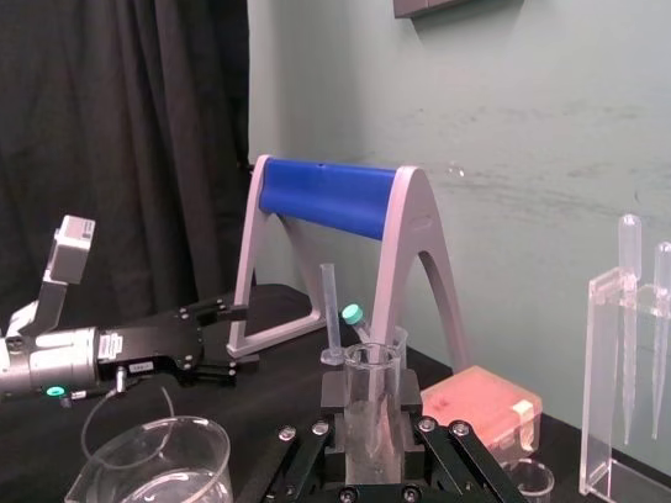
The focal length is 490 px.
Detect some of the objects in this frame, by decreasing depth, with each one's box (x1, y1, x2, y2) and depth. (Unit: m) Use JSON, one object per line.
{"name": "small glass beaker", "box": [393, 325, 408, 370], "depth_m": 0.568}
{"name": "blue and white rack", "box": [228, 155, 467, 371], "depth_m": 0.443}
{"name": "orange plastic box", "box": [422, 366, 543, 464], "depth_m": 0.432}
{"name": "small glass beaker", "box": [502, 459, 555, 503], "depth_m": 0.379}
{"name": "plastic dropper pipette", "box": [618, 215, 641, 444], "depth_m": 0.348}
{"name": "small glass beaker", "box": [65, 417, 233, 503], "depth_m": 0.347}

